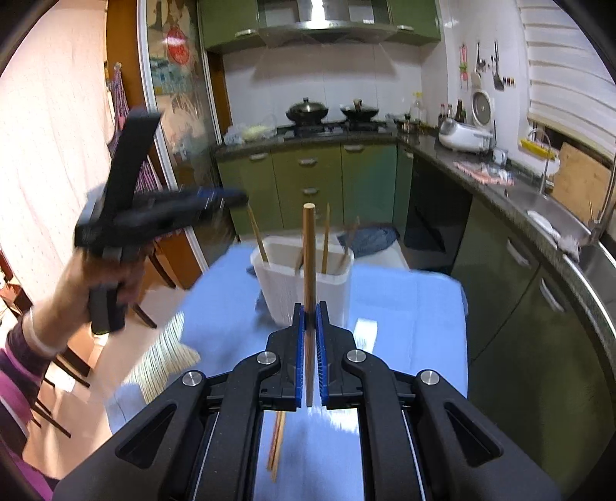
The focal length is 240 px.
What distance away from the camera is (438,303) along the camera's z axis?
43.1cm

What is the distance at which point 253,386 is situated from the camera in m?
0.07

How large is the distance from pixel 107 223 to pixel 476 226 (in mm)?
1001

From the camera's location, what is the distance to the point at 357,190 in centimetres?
169.6

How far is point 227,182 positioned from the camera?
164.9cm

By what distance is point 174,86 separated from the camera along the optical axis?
94.6 centimetres

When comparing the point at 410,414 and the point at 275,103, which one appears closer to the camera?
the point at 410,414

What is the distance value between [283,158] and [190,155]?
634mm

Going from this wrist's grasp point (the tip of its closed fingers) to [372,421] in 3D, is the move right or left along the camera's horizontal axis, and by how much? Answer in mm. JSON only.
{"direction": "right", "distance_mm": 17}

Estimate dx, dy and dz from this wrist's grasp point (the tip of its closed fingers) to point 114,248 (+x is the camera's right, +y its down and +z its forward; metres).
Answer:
(-0.151, -0.041, 0.011)

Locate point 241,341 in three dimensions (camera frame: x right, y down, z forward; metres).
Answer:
(-0.122, 0.165, 0.418)

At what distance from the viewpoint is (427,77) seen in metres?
1.42

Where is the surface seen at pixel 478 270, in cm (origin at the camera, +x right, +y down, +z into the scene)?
(66.8, 6.2, 73.9)

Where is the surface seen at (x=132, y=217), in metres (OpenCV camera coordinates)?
(-0.126, -0.027, 0.138)

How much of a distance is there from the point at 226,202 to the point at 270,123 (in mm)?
1769

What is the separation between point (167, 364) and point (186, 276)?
1246 mm

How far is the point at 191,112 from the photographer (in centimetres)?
118.1

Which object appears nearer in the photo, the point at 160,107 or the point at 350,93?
the point at 160,107

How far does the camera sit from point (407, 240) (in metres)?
1.57

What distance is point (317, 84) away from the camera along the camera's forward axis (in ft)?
5.40

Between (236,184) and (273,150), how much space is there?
37.9 centimetres

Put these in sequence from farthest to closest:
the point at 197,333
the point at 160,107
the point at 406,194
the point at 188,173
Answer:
1. the point at 406,194
2. the point at 188,173
3. the point at 160,107
4. the point at 197,333

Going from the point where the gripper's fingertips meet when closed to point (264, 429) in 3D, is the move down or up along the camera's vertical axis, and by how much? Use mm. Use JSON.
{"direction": "down", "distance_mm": 227}

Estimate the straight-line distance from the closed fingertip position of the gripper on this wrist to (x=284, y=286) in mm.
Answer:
225

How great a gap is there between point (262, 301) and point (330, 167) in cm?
132.4

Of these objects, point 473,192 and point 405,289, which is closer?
point 405,289

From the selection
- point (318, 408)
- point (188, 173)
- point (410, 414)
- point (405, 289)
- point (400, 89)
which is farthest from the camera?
point (400, 89)
